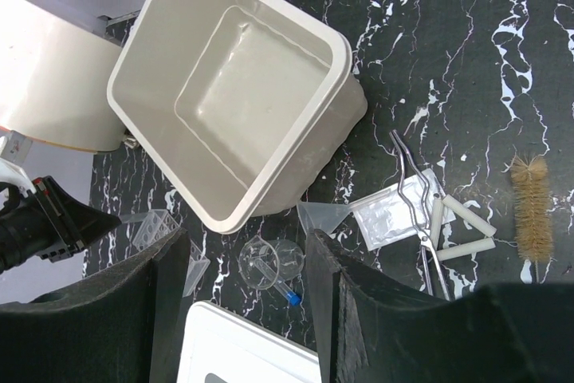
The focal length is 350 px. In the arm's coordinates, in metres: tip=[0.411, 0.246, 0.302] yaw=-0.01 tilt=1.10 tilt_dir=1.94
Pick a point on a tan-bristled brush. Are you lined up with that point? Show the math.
Tan-bristled brush: pixel (529, 181)
Going straight down, the gripper lands at: (404, 232)
Offset right in the image ≈ 0.112 m
Offset up in the image ≈ 0.044 m
Image right, in the arm's axes = (cos(yaw), sin(yaw)) = (cos(-0.01), sin(-0.01)) = (1.000, -0.010)
Image up, in the arm's axes = (-sin(yaw), cos(yaw)) = (0.010, 1.000)
Move = offset right × image right + offset up × image up = 0.112 × (1.000, -0.010) + 0.044 × (0.010, 1.000) = (0.112, 0.043) m
Goal = tip + move = (0.411, 0.246) + (0.112, 0.043) = (0.523, 0.289) m
Distance to move = √(0.112² + 0.043²) = 0.120 m
Lined up (within 0.02 m)? 0.120 ≥ 0.02, so no
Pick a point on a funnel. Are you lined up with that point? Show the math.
Funnel: pixel (320, 215)
Going straight down, the gripper lands at: (404, 232)
Offset right in the image ≈ -0.088 m
Offset up in the image ≈ 0.020 m
Image right, in the arm's axes = (cos(yaw), sin(yaw)) = (cos(-0.01), sin(-0.01)) = (1.000, -0.010)
Image up, in the arm's axes = (-sin(yaw), cos(yaw)) = (0.010, 1.000)
Move = offset right × image right + offset up × image up = -0.088 × (1.000, -0.010) + 0.020 × (0.010, 1.000) = (-0.088, 0.021) m
Goal = tip + move = (0.411, 0.246) + (-0.088, 0.021) = (0.323, 0.267) m
Distance to move = √((-0.088)² + 0.021²) = 0.090 m
Lined up (within 0.02 m)? 0.090 ≥ 0.02, so no
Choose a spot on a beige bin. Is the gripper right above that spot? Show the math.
Beige bin: pixel (238, 101)
Going straight down, the gripper lands at: (404, 232)
Offset right in the image ≈ -0.225 m
Offset up in the image ≈ 0.194 m
Image right, in the arm's axes = (cos(yaw), sin(yaw)) = (cos(-0.01), sin(-0.01)) = (1.000, -0.010)
Image up, in the arm's axes = (-sin(yaw), cos(yaw)) = (0.010, 1.000)
Move = offset right × image right + offset up × image up = -0.225 × (1.000, -0.010) + 0.194 × (0.010, 1.000) = (-0.223, 0.196) m
Goal = tip + move = (0.411, 0.246) + (-0.223, 0.196) = (0.188, 0.442) m
Distance to move = √((-0.223)² + 0.196²) = 0.297 m
Lined up (within 0.02 m)? 0.297 ≥ 0.02, so no
